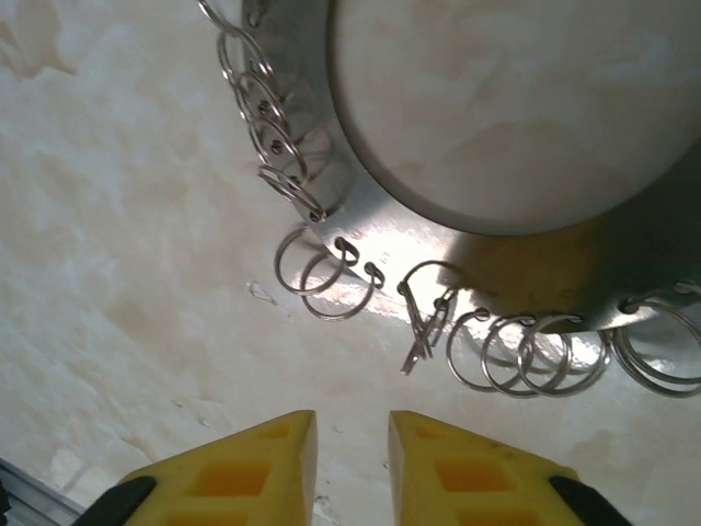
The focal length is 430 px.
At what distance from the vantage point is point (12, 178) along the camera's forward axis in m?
0.196

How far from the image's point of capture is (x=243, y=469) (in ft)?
0.233

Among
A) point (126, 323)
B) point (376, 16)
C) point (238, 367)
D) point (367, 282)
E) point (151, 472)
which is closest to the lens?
point (151, 472)

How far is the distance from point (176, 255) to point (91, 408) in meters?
0.132

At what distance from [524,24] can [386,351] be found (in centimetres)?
9.5

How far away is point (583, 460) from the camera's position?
0.398 feet

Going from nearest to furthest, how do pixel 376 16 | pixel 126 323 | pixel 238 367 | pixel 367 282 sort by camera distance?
1. pixel 376 16
2. pixel 367 282
3. pixel 238 367
4. pixel 126 323

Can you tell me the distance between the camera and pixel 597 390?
11.3 cm

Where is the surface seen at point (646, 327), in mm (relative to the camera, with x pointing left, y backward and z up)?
(-71, -103, -14)

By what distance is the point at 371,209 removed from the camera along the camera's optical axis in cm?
12.3

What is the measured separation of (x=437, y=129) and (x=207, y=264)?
0.097m

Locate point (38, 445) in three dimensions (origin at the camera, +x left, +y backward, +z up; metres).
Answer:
(0.207, -0.283, -0.118)

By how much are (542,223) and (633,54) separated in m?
0.039

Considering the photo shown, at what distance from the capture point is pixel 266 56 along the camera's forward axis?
0.398ft

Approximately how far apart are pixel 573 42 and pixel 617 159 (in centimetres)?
2.7

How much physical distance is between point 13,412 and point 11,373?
38 mm

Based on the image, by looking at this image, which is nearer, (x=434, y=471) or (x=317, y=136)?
(x=434, y=471)

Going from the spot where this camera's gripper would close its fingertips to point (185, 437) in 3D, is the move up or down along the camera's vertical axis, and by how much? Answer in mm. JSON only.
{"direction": "down", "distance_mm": 46}

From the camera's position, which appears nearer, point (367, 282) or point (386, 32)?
point (386, 32)

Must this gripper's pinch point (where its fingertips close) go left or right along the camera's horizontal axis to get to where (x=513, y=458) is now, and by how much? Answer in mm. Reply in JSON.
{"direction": "right", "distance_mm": 25}

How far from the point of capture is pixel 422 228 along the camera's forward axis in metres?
0.118

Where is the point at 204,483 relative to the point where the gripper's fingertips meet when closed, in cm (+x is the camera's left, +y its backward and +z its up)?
(2.4, 2.6, 0.1)

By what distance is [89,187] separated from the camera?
0.175 m

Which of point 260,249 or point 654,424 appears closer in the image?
point 654,424

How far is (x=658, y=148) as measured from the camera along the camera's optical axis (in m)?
0.091

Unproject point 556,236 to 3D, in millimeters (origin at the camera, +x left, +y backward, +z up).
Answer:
(-50, -104, 8)

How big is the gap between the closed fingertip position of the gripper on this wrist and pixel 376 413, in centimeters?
5.8
